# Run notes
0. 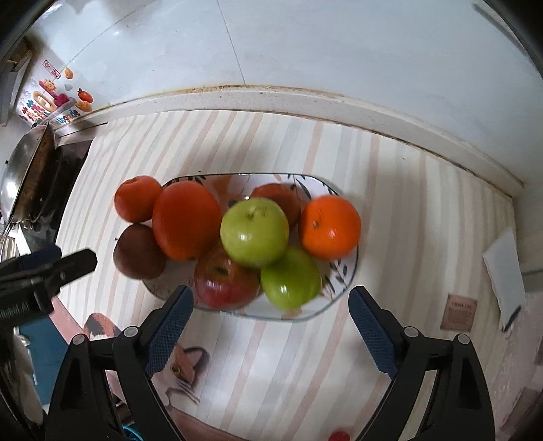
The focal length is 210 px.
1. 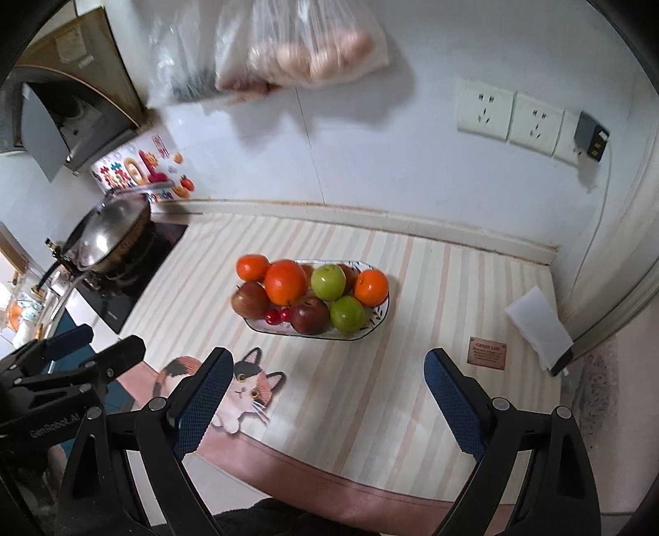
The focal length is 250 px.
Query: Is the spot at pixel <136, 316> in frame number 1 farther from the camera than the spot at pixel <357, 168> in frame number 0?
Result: yes
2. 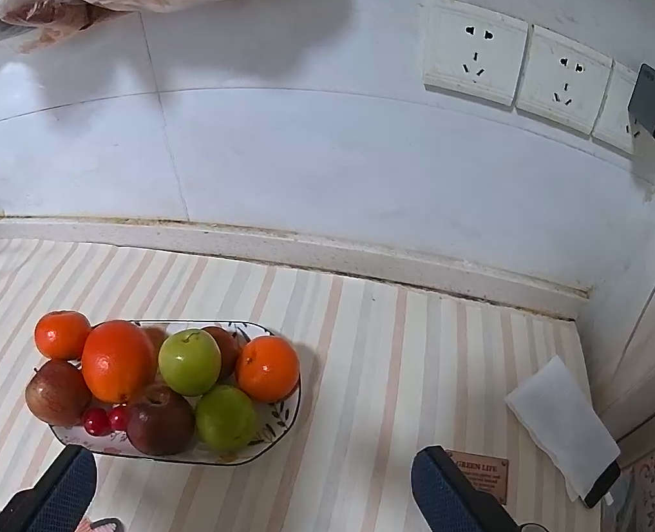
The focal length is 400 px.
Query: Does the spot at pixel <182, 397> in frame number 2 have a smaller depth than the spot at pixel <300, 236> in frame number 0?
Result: no
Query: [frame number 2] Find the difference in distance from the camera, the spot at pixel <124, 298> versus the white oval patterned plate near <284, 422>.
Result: roughly 4.9 inches
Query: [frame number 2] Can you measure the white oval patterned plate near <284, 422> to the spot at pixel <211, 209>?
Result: roughly 11.1 inches
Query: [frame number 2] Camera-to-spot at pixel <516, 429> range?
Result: roughly 14.7 inches
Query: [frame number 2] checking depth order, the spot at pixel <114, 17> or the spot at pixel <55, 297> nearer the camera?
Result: the spot at pixel <114, 17>
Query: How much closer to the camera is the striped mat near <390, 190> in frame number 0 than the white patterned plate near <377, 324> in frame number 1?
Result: 6.3 inches
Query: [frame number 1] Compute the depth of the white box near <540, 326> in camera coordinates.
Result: roughly 13.4 inches
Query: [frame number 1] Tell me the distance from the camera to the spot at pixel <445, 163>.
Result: roughly 14.8 inches
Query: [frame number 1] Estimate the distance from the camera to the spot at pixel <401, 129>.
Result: roughly 14.0 inches
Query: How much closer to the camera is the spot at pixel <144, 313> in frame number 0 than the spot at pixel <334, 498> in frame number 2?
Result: 2.8 inches
